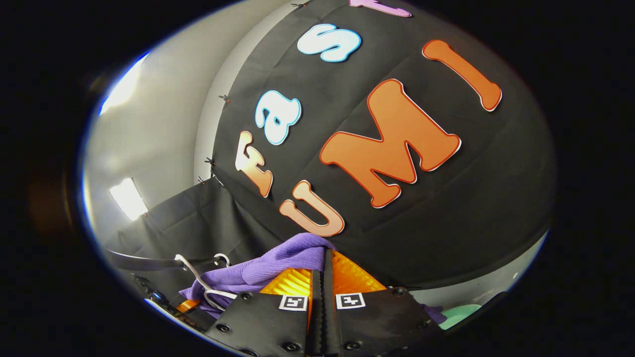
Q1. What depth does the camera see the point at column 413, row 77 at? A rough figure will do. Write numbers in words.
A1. Thirty centimetres.

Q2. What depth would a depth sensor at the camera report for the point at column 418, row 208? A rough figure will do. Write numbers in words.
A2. Forty-eight centimetres.

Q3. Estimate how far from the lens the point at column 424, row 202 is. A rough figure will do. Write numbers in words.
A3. Forty-six centimetres.

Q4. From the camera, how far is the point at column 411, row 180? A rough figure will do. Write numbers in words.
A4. Forty-five centimetres.

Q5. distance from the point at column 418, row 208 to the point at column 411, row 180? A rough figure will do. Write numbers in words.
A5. Thirteen centimetres.

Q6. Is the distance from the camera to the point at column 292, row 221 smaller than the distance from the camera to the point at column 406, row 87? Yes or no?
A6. No.

